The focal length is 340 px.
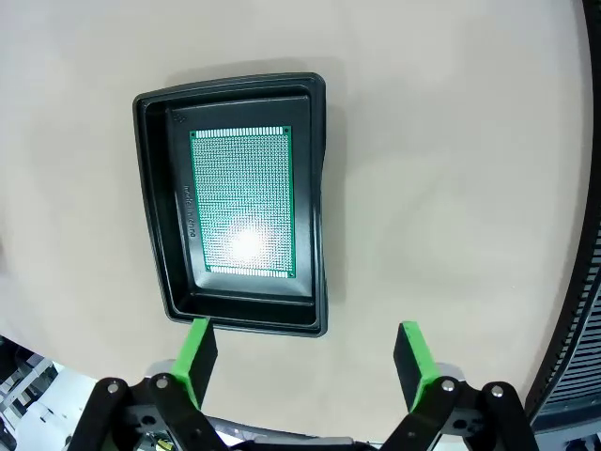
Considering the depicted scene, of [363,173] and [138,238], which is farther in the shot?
[138,238]

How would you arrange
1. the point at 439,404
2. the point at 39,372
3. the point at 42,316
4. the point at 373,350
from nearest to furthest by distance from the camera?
1. the point at 439,404
2. the point at 373,350
3. the point at 42,316
4. the point at 39,372

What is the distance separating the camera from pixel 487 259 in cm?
23.6

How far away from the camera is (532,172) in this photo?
20.5 centimetres

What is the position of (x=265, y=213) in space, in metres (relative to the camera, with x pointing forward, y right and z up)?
(0.256, -0.027, 0.016)

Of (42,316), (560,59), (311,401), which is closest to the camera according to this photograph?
(560,59)

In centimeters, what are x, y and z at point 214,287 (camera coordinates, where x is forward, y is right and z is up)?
(28.9, -7.6, -4.8)

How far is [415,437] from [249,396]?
1.009 ft

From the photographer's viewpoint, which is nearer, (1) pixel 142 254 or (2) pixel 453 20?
(2) pixel 453 20

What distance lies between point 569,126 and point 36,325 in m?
0.689

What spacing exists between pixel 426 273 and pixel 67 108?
14.23 inches

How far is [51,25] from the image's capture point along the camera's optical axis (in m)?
0.225

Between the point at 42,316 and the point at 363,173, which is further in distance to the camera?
the point at 42,316

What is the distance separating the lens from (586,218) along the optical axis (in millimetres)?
201

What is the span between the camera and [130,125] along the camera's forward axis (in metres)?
0.251

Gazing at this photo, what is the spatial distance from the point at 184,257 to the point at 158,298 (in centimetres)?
6.7

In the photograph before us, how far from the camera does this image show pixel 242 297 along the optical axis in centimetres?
28.6

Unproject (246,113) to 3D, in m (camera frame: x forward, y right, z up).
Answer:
(0.231, -0.039, 0.088)

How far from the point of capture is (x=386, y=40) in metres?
0.196

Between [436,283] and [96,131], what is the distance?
0.324 m

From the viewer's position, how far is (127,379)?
0.380 m

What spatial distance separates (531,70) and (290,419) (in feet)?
1.325

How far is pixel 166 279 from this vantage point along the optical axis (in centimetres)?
26.3
